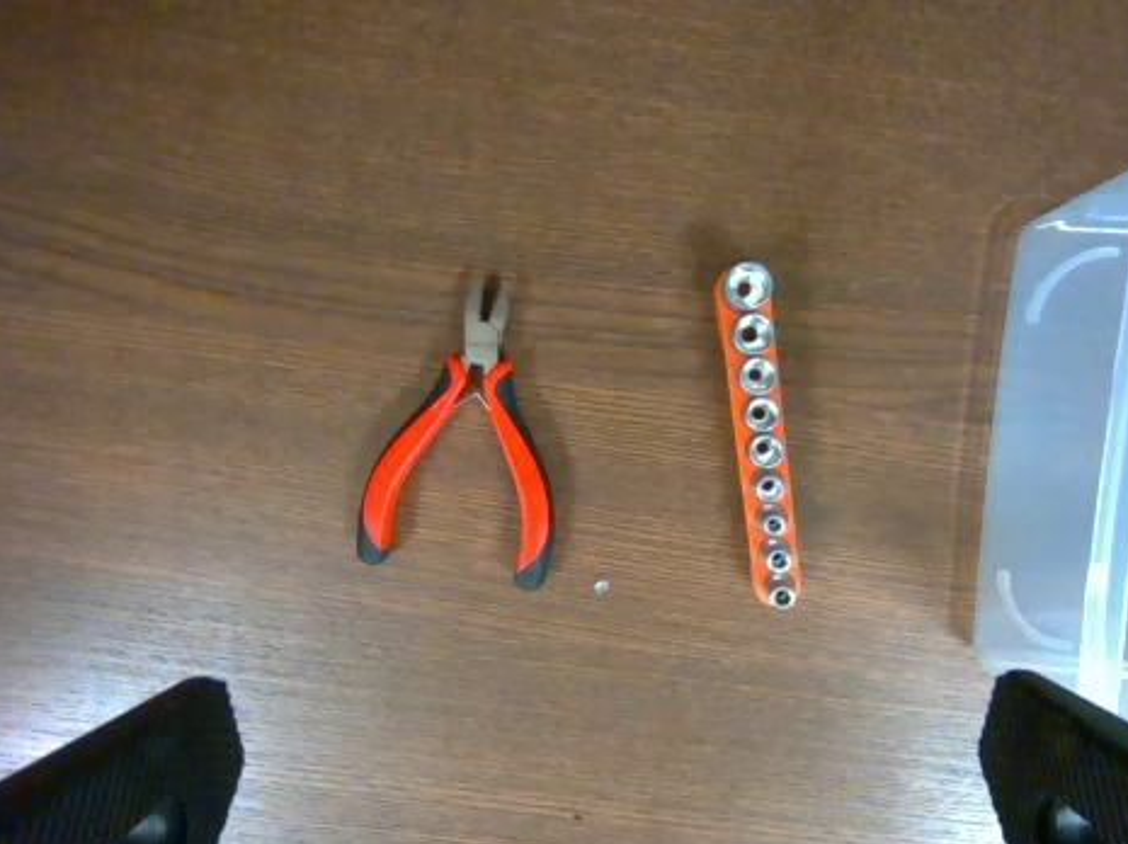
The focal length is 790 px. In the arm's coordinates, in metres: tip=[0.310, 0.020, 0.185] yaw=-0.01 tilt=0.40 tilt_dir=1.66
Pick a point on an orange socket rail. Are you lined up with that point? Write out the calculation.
Orange socket rail: pixel (745, 287)
Spot straight below the gripper: (634, 498)
Error right in the picture ≈ 0.037 m
Error up in the picture ≈ 0.074 m
Picture right, in the arm's axes = (cos(yaw), sin(yaw)) = (cos(-0.01), sin(-0.01)) = (1.000, -0.010)
Picture up, in the arm's axes = (-sin(yaw), cos(yaw)) = (0.010, 1.000)
Move = error right × picture right + error up × picture up = 0.037 × (1.000, -0.010) + 0.074 × (0.010, 1.000) = (0.038, 0.074) m
Goal = tip + move = (0.310, 0.020) + (0.038, 0.074) = (0.348, 0.094) m
Length of the move = √(0.038² + 0.074²) = 0.083 m
Lined up (within 0.02 m)? 0.083 ≥ 0.02, so no
